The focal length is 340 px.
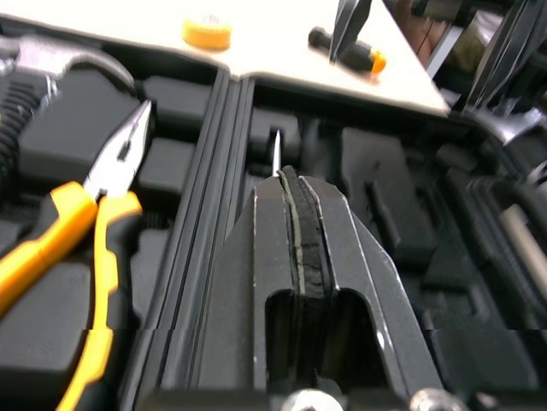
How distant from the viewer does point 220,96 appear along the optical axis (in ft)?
0.71

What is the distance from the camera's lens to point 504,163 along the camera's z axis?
231 mm

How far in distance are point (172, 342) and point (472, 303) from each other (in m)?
0.14

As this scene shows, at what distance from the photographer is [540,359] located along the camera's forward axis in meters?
0.14

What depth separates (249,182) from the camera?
17.7 cm

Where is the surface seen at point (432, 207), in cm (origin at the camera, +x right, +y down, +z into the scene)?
(9.8, 0.2, 20.6)

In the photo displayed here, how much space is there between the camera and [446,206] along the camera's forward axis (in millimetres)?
211

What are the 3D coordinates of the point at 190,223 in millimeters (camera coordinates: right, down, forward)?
(-34, 8, 139)

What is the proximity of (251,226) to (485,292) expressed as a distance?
15.0 centimetres

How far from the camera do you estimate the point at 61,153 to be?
0.16 meters

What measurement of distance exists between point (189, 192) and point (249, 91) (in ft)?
0.34

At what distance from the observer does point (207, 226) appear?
0.464 ft

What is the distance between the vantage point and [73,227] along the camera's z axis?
0.13m

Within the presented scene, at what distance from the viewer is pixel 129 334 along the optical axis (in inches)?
4.29

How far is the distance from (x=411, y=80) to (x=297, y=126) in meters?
0.21

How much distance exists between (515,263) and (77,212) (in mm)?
212

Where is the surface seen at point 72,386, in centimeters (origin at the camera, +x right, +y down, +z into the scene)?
(-5.8, 5.3, 9.6)

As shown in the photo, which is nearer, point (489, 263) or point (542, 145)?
point (489, 263)

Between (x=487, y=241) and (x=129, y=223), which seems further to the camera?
(x=487, y=241)

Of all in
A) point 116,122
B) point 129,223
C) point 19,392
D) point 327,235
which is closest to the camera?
point 327,235

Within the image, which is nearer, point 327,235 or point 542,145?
point 327,235

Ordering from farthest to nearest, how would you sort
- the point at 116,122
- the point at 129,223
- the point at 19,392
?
the point at 116,122 → the point at 129,223 → the point at 19,392

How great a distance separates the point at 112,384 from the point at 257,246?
0.07m
